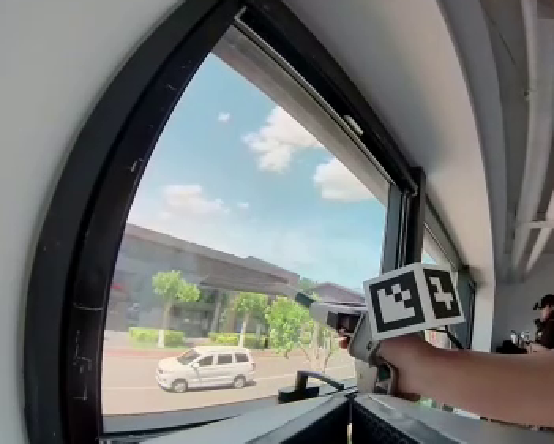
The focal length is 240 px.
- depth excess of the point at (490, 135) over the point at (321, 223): 184 mm
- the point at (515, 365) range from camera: 135 mm
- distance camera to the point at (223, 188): 489 mm
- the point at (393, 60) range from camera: 560 mm
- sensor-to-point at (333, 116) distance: 705 mm
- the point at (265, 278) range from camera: 523 mm
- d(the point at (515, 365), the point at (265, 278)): 471 mm
